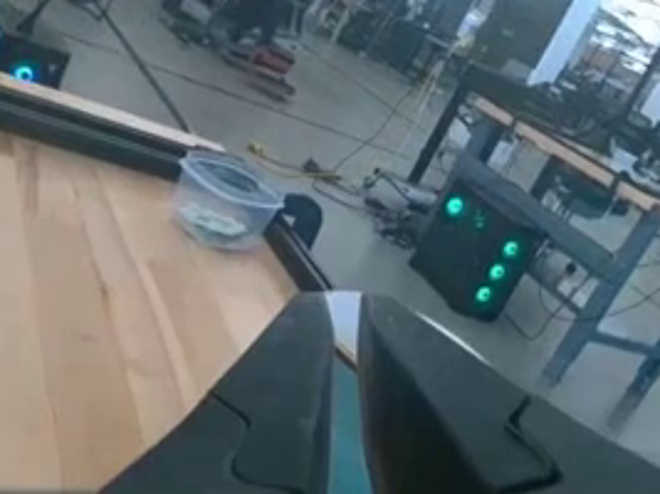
[request] If I'm looking through this camera, how far away is the point at 201,223? [metres]
[reply] 0.691 m
[request] If I'm looking through this camera, how far away is the point at 181,485? [metres]
[reply] 0.061 m
[request] If I'm looking through this camera, how far away is the point at 572,292? [metres]
[reply] 3.628 m
[request] If I'm looking through this camera, how far away is the point at 275,458? [metres]
[reply] 0.066 m
[request] If I'm looking through this camera, how far away is the point at 147,171? [metres]
[reply] 0.785 m
[request] If I'm looking through this camera, how far away is the point at 629,287? [metres]
[reply] 3.614 m
[request] Please determine how far apart the point at 629,287 and the point at 572,292 are. [metres]
[reply] 0.238 m
[request] Please tell me the depth of the point at 250,67 as seen from the camera. [metres]
[reply] 5.006 m
